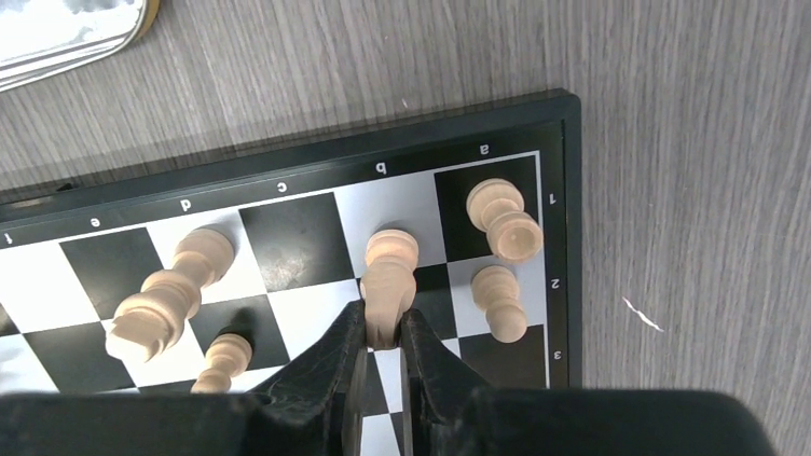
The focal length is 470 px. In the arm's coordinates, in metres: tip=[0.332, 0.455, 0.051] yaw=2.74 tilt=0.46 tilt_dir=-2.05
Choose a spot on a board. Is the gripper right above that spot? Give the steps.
Board: at (41, 261)
Where the gripper would land: (382, 312)
Error right in the image ≈ -0.116 m
Error up in the image ≈ 0.012 m
Image right, in the arm's axes = (cos(yaw), sin(yaw)) = (cos(2.74), sin(2.74)) = (-0.920, 0.391)
Image up, in the arm's axes = (-sin(yaw), cos(yaw)) = (-0.391, -0.920)
Move = error right * image right + error up * image up = -0.116 * (-0.920, 0.391) + 0.012 * (-0.391, -0.920) = (0.102, -0.056) m
Goal = tip + move = (0.332, 0.455) + (0.102, -0.056) = (0.434, 0.399) m
Length of the move = sqrt(0.102^2 + (-0.056)^2) = 0.116 m
Lined up (within 0.02 m)? 0.116 >= 0.02, so no
